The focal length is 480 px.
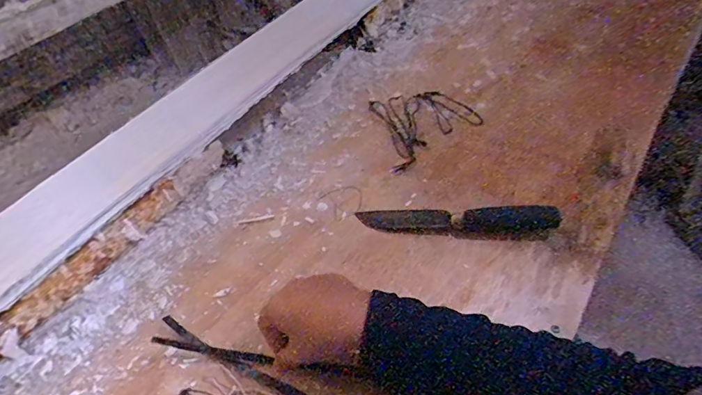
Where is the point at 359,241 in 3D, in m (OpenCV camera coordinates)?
(0.009, 0.049, 0.529)

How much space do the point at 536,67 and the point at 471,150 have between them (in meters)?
0.21

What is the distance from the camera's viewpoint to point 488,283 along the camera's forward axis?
0.47 metres

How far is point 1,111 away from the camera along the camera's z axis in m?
1.95

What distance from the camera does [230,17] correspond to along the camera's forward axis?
2.06 metres

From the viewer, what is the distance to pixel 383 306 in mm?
392

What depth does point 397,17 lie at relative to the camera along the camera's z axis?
33.70 inches

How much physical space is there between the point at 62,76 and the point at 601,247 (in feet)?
7.40

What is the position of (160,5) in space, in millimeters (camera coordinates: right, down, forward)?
(-823, -832, 2054)

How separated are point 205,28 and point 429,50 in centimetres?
162.3

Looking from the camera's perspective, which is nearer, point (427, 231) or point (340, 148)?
point (427, 231)

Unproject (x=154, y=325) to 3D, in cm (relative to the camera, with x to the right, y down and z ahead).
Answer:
(-19.6, 12.8, 47.6)

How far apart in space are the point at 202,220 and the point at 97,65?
194.1 centimetres

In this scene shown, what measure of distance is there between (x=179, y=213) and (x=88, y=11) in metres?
0.98

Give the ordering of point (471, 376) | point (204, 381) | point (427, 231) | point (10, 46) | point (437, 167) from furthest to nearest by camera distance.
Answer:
point (10, 46) > point (437, 167) > point (427, 231) > point (204, 381) > point (471, 376)

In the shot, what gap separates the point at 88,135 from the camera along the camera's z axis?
2114 mm

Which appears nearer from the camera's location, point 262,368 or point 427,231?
point 262,368

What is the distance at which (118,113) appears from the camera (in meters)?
2.19

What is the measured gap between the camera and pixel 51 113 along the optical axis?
204.3 centimetres

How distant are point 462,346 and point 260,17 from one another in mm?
1896

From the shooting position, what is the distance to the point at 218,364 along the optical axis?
1.435ft

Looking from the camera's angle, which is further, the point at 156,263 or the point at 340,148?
the point at 340,148

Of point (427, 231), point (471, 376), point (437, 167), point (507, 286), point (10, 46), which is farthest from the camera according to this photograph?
point (10, 46)
